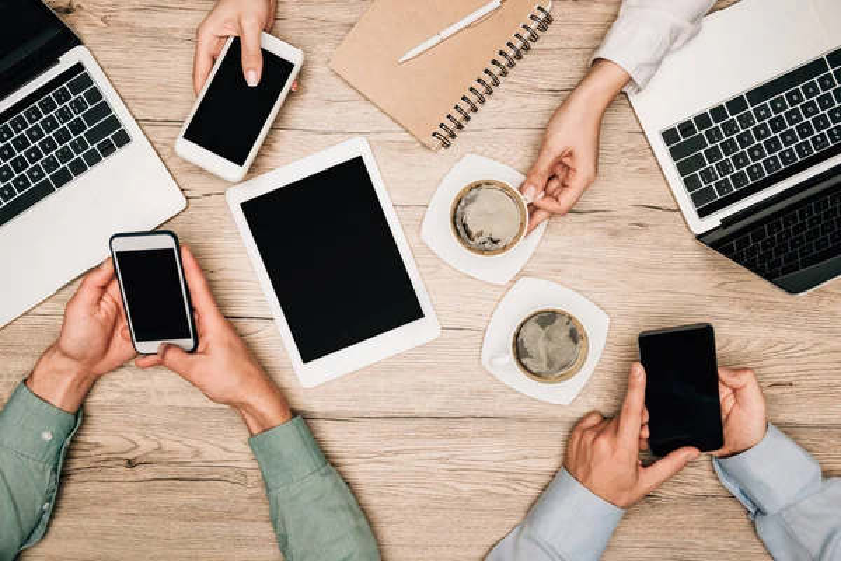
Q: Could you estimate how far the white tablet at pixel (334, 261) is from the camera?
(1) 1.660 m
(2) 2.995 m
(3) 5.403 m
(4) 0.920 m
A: (4)
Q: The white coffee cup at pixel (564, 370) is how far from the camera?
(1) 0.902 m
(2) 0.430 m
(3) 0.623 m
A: (1)
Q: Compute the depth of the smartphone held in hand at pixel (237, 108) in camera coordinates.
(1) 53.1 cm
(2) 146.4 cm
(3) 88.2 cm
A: (3)
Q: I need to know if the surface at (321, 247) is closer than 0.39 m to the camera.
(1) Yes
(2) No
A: (2)
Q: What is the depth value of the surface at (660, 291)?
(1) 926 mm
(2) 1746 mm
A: (1)
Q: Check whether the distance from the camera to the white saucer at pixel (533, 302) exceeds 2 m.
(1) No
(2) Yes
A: (1)
